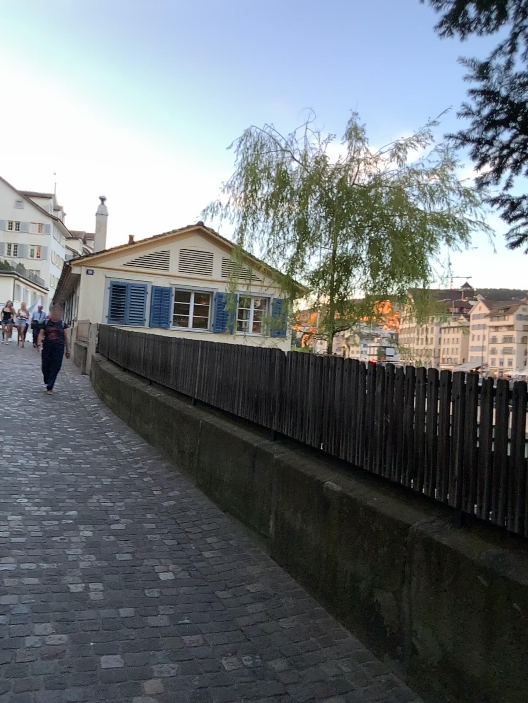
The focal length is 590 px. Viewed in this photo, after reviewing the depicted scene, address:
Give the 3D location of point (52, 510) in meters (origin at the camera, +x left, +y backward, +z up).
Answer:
(1.50, -4.17, -1.19)

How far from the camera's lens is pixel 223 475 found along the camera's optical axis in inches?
184

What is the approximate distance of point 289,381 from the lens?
3.98 meters

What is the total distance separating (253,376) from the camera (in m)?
4.47

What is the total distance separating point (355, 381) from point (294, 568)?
3.89 feet

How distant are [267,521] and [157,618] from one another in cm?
115

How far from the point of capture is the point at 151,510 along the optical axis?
444cm

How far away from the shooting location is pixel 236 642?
276cm

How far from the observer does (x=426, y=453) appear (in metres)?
2.69

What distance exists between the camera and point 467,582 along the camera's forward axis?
7.38 ft

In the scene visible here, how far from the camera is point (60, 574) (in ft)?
10.6

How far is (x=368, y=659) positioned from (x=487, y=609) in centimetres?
80

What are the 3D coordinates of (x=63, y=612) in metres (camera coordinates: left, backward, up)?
(0.97, -2.84, -1.31)

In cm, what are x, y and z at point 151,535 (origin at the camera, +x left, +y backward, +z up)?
(76, -396, -130)

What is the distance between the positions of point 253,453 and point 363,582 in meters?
1.52

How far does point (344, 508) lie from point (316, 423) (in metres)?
0.68

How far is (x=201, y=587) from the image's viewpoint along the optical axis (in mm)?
3285

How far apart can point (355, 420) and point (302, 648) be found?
118 centimetres
